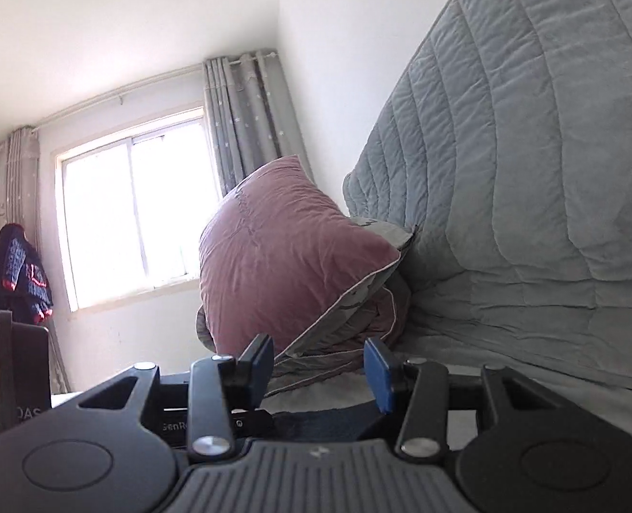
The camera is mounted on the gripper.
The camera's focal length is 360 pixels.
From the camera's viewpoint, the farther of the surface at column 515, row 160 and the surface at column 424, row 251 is the surface at column 424, row 251.
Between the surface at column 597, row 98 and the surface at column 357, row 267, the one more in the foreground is the surface at column 597, row 98.
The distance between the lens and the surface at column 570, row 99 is 298 millimeters.
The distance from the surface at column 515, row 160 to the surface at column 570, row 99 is 128 millimeters.
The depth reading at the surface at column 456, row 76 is 569 millimeters.
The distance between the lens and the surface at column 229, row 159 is 2432 millimeters.
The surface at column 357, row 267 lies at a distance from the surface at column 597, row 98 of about 447 millimeters.
